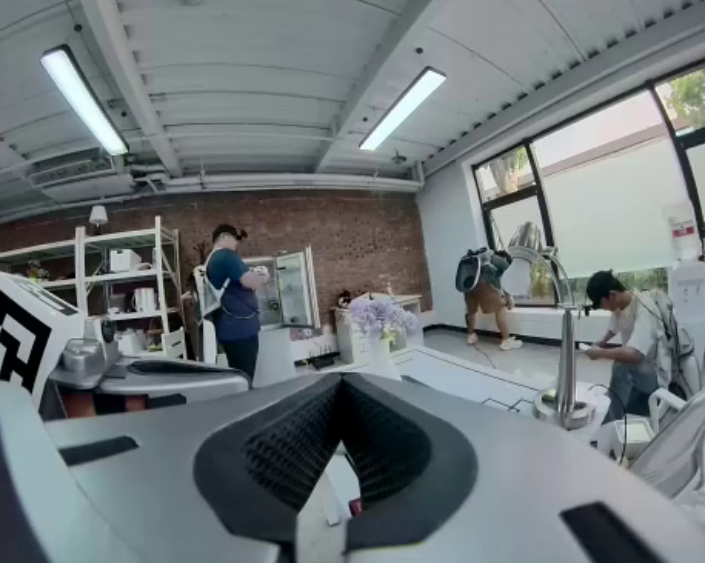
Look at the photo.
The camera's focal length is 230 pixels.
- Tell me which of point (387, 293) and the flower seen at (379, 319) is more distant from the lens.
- Point (387, 293).
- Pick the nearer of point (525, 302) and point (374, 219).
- Point (525, 302).
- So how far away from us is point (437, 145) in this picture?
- ~3.0 m.
